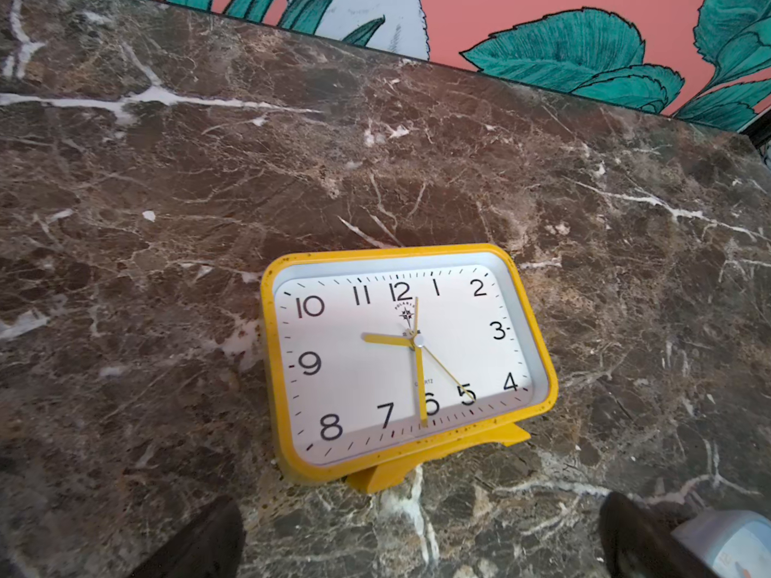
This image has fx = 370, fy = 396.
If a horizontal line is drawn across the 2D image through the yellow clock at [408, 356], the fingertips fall below it.
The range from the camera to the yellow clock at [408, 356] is 19.0 centimetres.
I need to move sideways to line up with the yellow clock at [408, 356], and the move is 0.5 centimetres to the left.
